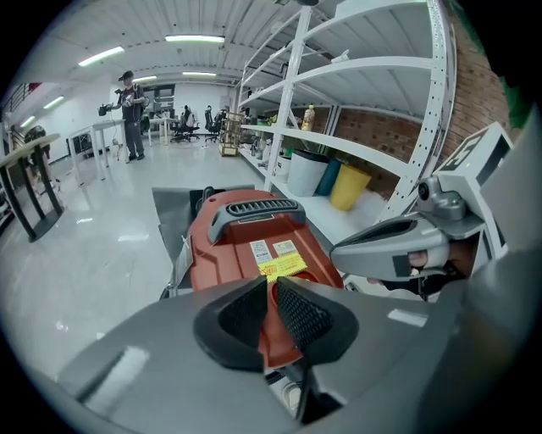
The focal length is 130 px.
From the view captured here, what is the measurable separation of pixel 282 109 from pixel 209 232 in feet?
3.728

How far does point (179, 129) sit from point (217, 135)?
1337 mm

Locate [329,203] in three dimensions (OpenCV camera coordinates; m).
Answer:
(0.442, -0.082, 0.887)

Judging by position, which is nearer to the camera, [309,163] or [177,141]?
[309,163]

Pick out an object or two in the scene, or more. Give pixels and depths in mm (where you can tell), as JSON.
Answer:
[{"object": "person", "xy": [129, 114]}, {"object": "yellow bin", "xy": [349, 186], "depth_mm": 730}, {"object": "vacuum", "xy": [246, 241], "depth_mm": 162}]

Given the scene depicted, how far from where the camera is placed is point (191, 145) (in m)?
2.970

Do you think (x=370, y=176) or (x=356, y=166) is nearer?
(x=370, y=176)

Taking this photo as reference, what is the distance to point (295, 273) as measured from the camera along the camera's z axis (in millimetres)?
142

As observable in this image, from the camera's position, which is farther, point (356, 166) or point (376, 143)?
point (356, 166)

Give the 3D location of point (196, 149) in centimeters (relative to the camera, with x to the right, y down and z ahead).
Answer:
(-167.9, -151.2, 254.1)

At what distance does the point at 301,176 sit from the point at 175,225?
0.725 m

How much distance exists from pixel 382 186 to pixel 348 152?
2.282ft

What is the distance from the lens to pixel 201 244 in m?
0.147

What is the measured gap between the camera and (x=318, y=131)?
131.5 cm

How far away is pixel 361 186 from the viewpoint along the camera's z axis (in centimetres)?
69.7

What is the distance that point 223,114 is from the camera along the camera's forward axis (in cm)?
338.8

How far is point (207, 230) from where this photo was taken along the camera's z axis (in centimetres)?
16.1

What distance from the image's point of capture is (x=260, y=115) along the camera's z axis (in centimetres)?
208.4
